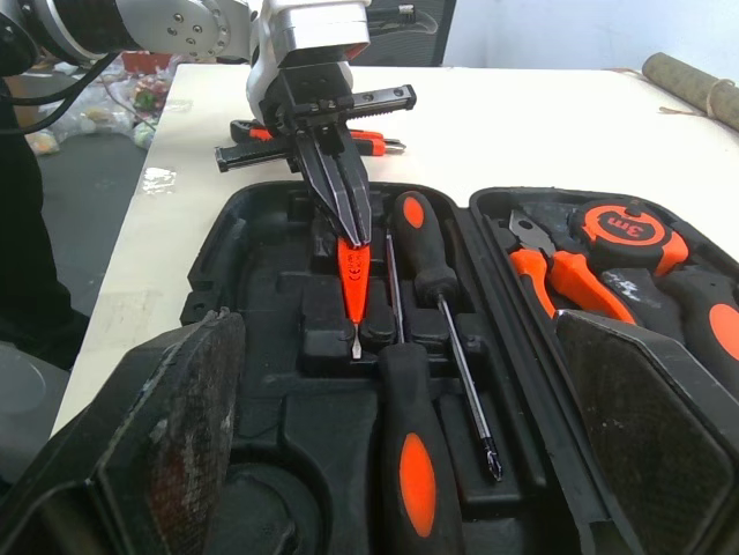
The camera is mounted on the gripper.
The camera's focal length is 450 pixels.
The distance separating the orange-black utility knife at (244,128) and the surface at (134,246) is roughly 17 cm.
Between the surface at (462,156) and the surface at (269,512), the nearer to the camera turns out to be the surface at (269,512).
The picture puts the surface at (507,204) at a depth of 32 cm.
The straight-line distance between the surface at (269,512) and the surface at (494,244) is 18 cm.
